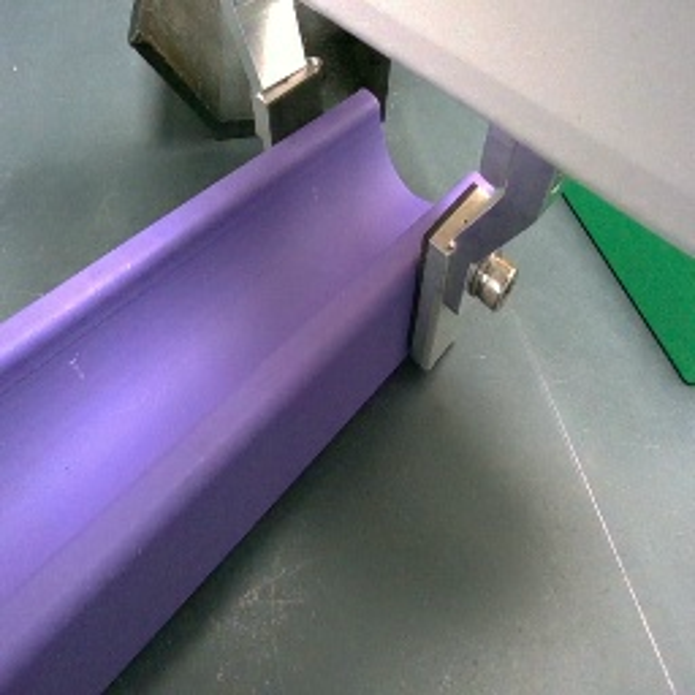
The depth gap between pixel (118, 462) and the farther pixel (237, 204) is 2.6 centimeters.
Looking through the camera, pixel (590, 490) is about 12.2 centimeters away.
Taking depth into account, pixel (118, 462) and pixel (237, 204) are 7.0 centimeters apart.
In this photo, of pixel (237, 519) and pixel (658, 272), the one closer to the camera is pixel (237, 519).
